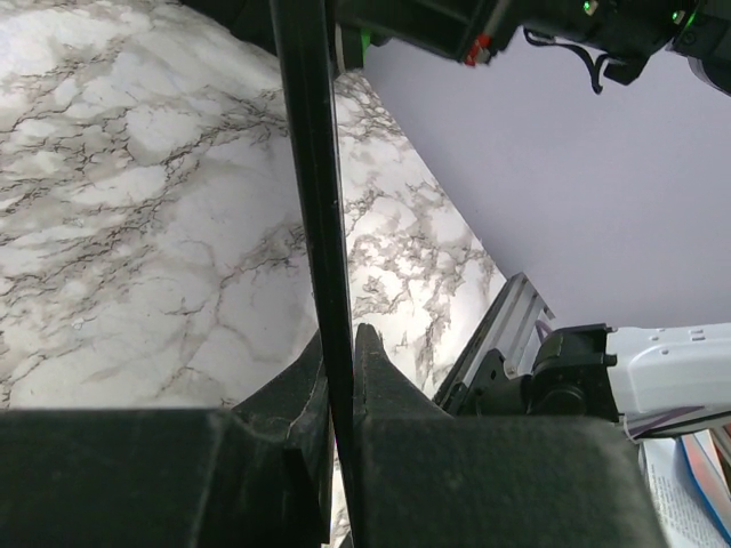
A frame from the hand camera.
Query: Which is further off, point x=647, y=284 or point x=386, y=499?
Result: Point x=647, y=284.
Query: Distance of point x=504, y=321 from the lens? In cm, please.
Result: Approx. 60.5 centimeters.
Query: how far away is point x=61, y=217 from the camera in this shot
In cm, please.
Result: Approx. 27.6 centimeters.
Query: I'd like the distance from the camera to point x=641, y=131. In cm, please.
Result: Approx. 55.9 centimeters.
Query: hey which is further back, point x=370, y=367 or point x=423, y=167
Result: Point x=423, y=167.
